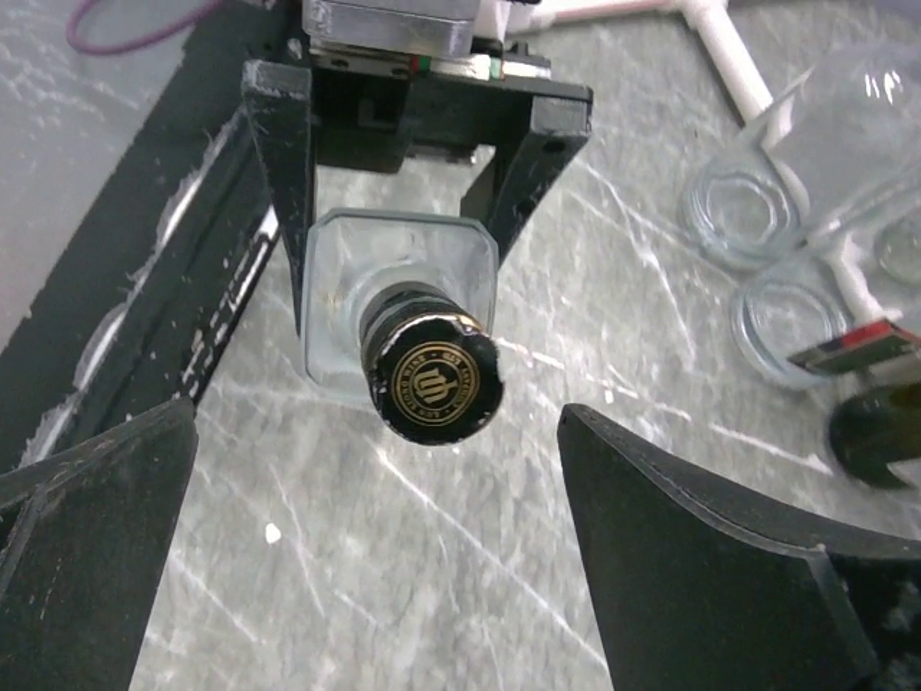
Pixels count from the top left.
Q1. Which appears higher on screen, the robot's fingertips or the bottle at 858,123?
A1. The bottle at 858,123

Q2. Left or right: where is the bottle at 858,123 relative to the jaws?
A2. Right

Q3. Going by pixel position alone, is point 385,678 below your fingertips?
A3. Yes

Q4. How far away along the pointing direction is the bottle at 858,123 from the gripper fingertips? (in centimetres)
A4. Around 26.8 centimetres

